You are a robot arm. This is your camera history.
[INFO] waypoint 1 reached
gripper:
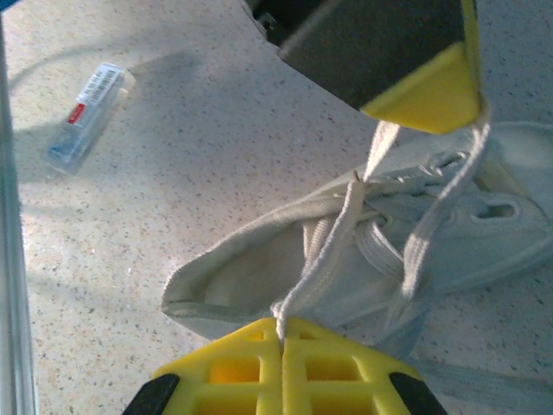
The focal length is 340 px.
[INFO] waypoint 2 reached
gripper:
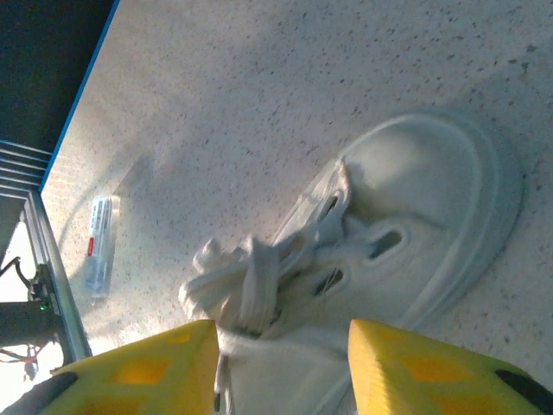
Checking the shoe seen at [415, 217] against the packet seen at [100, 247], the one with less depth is the shoe.
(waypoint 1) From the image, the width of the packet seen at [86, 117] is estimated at 1.5 inches.
